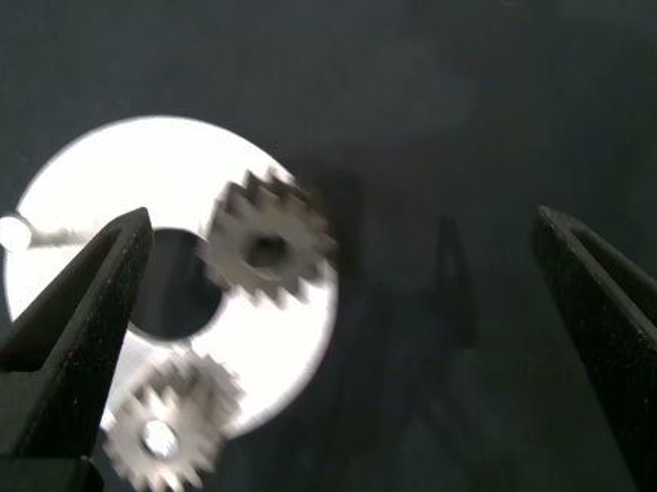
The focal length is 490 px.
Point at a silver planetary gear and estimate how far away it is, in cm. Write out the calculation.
Position in the image: (164, 437)
Endpoints: (122, 404), (221, 443)
Size in the image = √((221 − 122)² + (443 − 404)²) = 106 px
Actual size ≈ 4.1 cm
Depth = focal length × actual size ÷ size in the image = 490 × 4.1 ÷ 106 = 19.0 cm
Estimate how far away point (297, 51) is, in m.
0.20
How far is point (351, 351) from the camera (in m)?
0.21
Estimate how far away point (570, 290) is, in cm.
10.6
